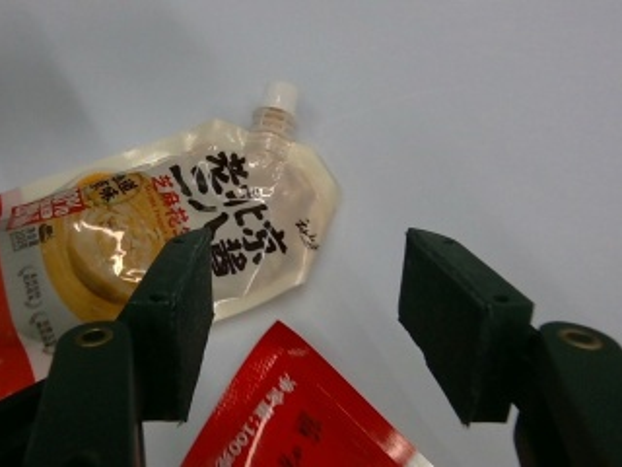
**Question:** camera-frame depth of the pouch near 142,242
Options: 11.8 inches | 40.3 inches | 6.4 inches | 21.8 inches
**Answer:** 6.4 inches

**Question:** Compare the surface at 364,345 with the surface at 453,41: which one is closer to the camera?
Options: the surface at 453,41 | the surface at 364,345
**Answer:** the surface at 364,345

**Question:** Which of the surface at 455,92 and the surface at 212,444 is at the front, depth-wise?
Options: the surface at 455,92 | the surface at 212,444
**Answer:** the surface at 212,444

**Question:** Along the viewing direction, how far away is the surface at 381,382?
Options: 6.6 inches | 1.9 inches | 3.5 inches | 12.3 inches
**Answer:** 6.6 inches

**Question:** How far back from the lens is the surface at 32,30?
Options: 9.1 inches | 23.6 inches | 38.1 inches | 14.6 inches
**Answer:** 9.1 inches

